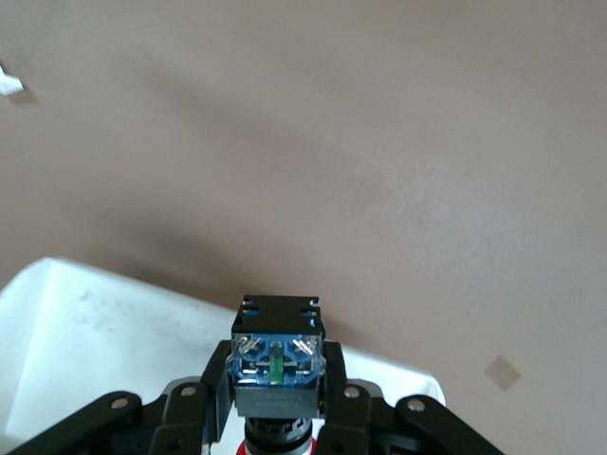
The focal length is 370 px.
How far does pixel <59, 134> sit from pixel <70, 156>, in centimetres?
Roughly 2.7 cm.
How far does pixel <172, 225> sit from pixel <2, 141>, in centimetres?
Roughly 20.2 cm.
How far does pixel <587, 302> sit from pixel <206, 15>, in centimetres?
Roughly 47.4 cm.
